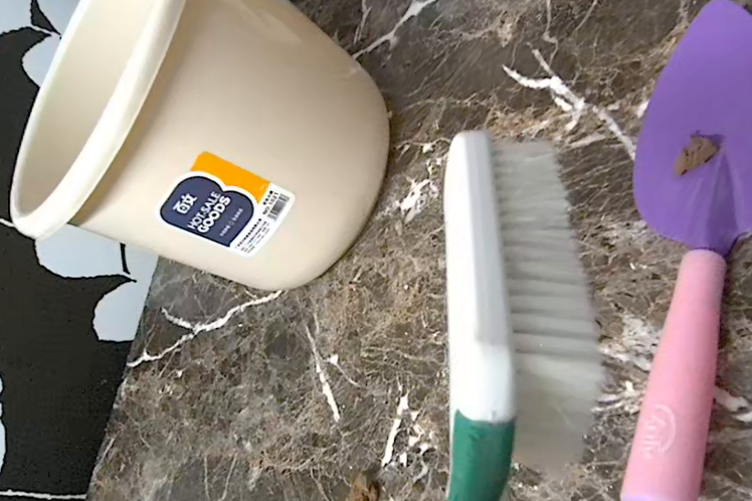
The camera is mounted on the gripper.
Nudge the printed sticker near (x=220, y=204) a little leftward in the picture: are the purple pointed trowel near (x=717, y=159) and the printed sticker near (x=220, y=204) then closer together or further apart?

Further apart

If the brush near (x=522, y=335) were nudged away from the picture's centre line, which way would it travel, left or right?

Right

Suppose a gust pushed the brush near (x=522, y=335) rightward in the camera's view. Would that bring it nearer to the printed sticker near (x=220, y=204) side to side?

No

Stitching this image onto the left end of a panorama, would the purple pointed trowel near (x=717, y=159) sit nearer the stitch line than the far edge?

Yes

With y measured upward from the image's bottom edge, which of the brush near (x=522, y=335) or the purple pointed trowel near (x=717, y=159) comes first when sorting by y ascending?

The brush

